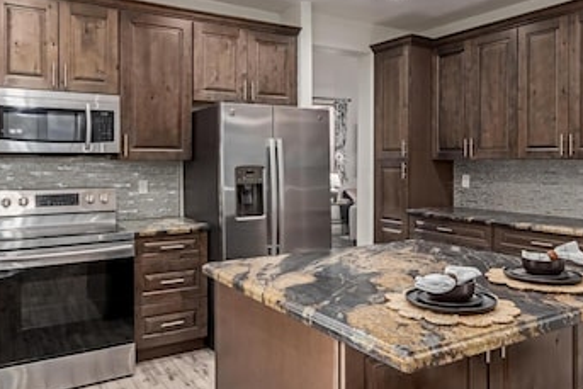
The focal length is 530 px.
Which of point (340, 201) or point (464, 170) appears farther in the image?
point (340, 201)

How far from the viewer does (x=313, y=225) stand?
13.3 ft

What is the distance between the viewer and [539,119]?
3.93m

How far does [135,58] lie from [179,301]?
1.72 metres

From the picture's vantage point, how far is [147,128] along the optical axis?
12.4ft

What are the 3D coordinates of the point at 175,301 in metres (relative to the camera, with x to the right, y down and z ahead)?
(-0.79, 0.72, 3.70)

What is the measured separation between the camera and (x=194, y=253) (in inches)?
148

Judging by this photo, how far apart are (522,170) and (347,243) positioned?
142 inches

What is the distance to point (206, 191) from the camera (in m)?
3.86

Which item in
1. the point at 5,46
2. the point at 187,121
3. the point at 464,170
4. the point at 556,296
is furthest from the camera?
the point at 464,170

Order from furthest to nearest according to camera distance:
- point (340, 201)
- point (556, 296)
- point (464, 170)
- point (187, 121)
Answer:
point (340, 201) → point (464, 170) → point (187, 121) → point (556, 296)

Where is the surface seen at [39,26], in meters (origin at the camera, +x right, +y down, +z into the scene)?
(-1.62, -1.09, 3.39)

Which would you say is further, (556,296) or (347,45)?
(347,45)

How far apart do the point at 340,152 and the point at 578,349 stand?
297 inches

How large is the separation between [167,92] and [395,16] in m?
2.31

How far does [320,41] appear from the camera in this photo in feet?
15.9

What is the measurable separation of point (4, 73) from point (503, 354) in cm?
319

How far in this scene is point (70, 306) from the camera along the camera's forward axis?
3.24 meters

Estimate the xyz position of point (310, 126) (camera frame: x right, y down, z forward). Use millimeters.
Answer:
(145, -522, 3992)

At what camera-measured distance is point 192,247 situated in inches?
148

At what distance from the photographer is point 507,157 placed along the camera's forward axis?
13.7 ft

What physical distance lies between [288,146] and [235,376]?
82.7 inches
